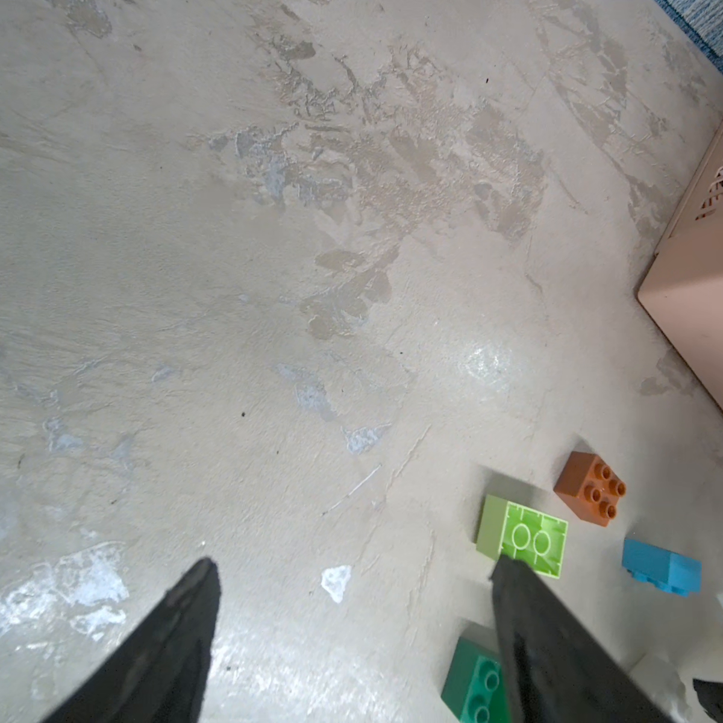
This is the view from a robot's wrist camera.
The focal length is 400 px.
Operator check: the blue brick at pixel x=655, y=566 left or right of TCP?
right
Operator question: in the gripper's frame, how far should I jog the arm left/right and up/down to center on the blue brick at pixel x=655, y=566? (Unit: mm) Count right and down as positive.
[189, 148]
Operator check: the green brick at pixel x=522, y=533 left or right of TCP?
right
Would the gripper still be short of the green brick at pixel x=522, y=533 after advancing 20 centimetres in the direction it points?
no
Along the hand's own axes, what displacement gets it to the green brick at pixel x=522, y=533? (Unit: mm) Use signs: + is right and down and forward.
[90, 104, 100]
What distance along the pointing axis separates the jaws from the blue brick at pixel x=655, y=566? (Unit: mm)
113
